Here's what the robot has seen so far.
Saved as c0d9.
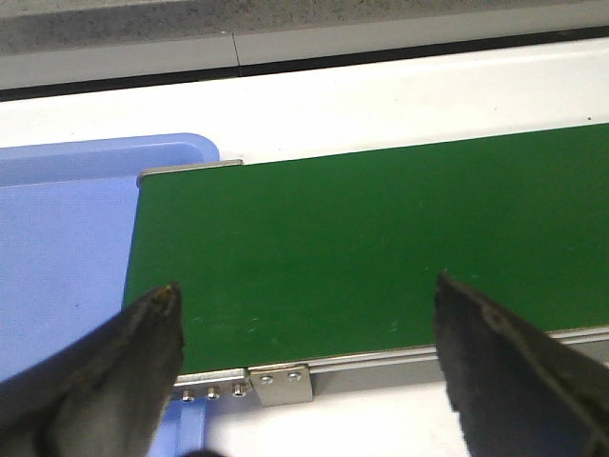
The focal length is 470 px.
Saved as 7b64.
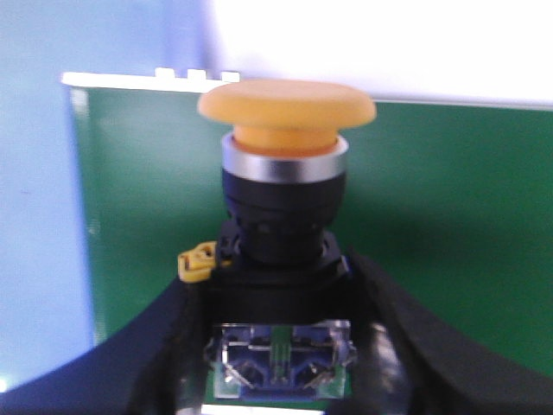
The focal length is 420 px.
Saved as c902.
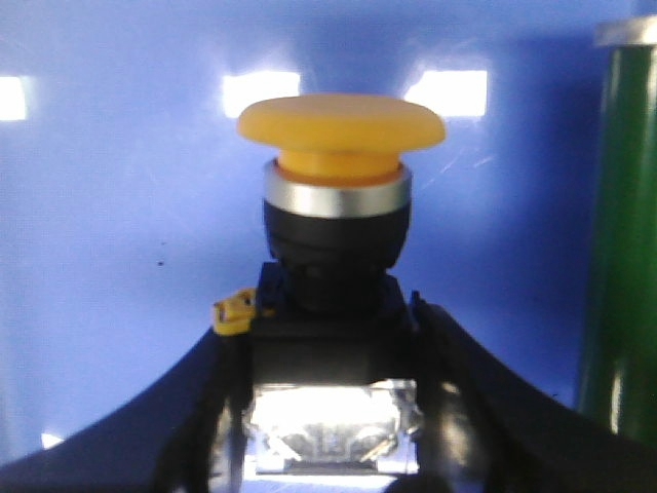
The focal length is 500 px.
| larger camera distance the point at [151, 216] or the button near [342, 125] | The point at [151, 216] |
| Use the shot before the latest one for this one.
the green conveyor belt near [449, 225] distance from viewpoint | 0.190 m |
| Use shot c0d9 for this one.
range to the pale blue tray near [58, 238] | 0.390 m |
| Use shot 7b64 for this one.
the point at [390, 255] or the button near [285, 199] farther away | The point at [390, 255] |
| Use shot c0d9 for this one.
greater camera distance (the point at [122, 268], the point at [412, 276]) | The point at [122, 268] |
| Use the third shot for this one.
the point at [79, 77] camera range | 0.164 m |
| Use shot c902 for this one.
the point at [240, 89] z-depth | 0.160 m |
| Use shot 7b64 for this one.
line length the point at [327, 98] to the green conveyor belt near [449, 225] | 0.122 m |
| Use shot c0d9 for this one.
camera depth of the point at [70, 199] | 0.412 m |
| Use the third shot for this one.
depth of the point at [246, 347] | 0.104 m |
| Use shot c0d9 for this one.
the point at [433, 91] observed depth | 0.461 m |
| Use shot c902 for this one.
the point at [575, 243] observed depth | 0.160 m |
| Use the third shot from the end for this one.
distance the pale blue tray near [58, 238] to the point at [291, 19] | 0.288 m |
